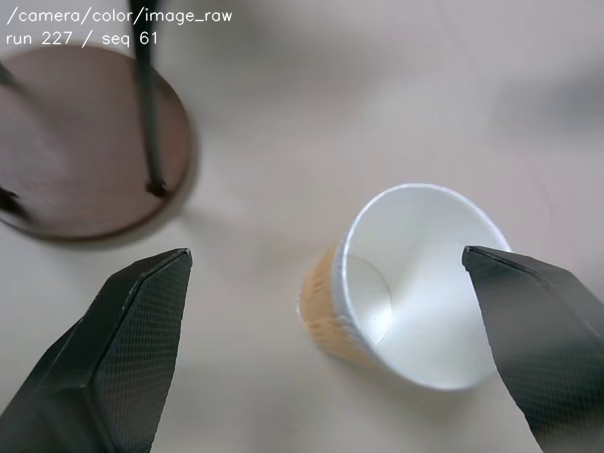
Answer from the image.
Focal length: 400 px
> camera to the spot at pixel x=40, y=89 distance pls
The camera is 19.9 centimetres from the spot at pixel x=40, y=89.
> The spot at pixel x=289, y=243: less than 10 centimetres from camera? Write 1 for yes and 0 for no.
0
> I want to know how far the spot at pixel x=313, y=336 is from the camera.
Depth: 20.3 centimetres.
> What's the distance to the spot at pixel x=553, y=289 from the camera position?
Roughly 7.2 centimetres from the viewpoint.
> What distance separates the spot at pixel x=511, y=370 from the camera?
It's roughly 8.1 centimetres from the lens.
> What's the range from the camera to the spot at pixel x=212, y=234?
I'd say 20.7 centimetres.
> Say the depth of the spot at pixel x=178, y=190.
It's roughly 20.7 centimetres from the lens.
